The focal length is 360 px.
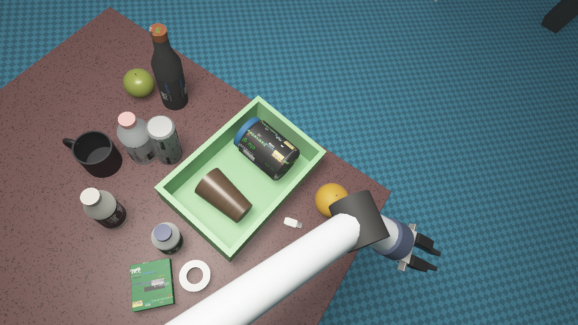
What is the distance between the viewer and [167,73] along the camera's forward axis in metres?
0.717

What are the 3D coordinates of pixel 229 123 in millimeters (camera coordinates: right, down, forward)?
(-127, -84, 769)

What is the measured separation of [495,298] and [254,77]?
1362mm

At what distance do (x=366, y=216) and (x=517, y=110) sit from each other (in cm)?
166.5

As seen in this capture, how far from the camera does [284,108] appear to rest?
5.240ft

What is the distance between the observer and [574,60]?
201.0 cm

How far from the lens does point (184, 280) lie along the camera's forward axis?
68.6 centimetres

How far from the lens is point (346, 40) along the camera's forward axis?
5.935 feet

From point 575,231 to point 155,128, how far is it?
1807 millimetres

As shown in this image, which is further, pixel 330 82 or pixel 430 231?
pixel 330 82

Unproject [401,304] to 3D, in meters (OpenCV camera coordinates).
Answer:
(0.422, 0.534, 1.342)

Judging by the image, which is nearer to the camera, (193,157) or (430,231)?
(193,157)

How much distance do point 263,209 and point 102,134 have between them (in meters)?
0.362

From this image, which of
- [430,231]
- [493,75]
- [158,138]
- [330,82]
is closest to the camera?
[158,138]

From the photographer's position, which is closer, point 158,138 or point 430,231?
point 158,138

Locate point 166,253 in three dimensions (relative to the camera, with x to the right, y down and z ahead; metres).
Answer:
(-0.238, 0.176, 0.693)

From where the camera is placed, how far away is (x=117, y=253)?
70.4 centimetres

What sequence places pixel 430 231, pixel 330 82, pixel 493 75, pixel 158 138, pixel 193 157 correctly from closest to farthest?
pixel 158 138 → pixel 193 157 → pixel 430 231 → pixel 330 82 → pixel 493 75

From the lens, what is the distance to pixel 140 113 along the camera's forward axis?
82.8 centimetres

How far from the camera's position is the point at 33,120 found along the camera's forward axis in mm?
783

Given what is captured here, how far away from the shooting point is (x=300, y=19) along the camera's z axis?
1.817 metres

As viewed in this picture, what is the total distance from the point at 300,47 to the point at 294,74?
0.168 metres

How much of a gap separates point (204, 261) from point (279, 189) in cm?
21.8
